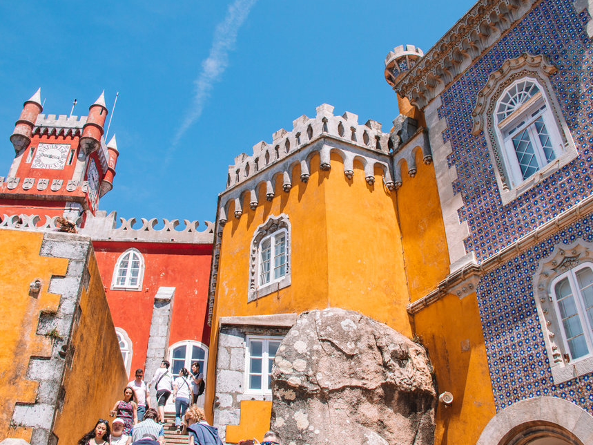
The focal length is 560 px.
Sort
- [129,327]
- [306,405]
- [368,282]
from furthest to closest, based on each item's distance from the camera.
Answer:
[129,327], [368,282], [306,405]

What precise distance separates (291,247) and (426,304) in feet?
10.4

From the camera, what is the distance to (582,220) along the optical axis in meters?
8.44

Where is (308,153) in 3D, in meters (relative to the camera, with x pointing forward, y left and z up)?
(13.09, -0.29, 1.61)

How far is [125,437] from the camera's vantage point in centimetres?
796

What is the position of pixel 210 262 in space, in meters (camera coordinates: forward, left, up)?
(19.35, 2.93, -1.36)

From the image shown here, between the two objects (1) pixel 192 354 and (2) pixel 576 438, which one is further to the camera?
(1) pixel 192 354

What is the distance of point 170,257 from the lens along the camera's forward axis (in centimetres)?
1951

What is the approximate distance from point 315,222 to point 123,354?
349 inches

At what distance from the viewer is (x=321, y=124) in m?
13.3

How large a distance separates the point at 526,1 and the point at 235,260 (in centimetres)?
830

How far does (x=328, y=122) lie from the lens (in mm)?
13312

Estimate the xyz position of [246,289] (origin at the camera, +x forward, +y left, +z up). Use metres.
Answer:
(12.92, 1.14, -1.53)

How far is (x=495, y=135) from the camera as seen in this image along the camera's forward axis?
35.1 feet

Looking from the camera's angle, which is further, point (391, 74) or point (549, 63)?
point (391, 74)

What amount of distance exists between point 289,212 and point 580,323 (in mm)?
6606

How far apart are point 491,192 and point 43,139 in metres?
25.8

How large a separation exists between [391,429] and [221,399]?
3151mm

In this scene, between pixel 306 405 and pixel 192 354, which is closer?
pixel 306 405

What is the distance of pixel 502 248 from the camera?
967 centimetres

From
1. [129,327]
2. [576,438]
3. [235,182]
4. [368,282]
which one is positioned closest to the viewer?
[576,438]

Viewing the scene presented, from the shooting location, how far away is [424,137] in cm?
1270

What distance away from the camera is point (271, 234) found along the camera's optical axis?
13090mm
